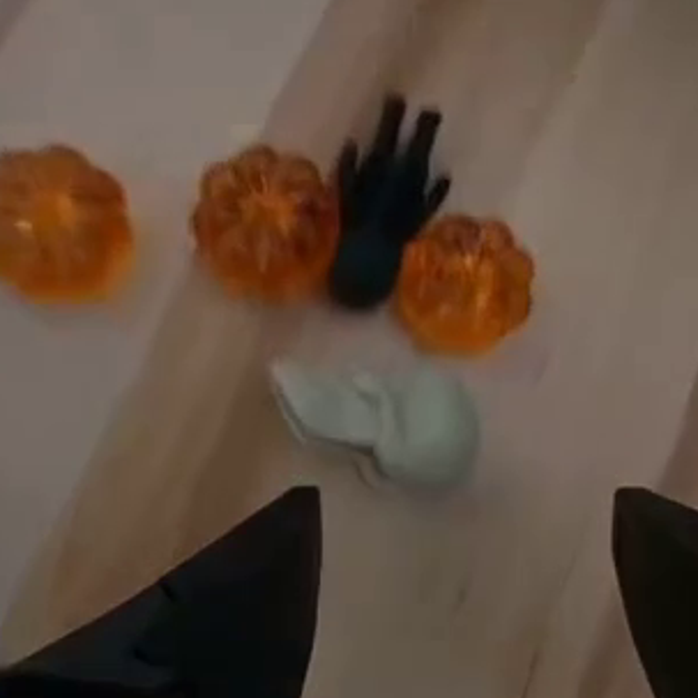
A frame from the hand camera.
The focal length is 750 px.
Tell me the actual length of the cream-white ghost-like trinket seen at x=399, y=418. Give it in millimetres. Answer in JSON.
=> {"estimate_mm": 33}
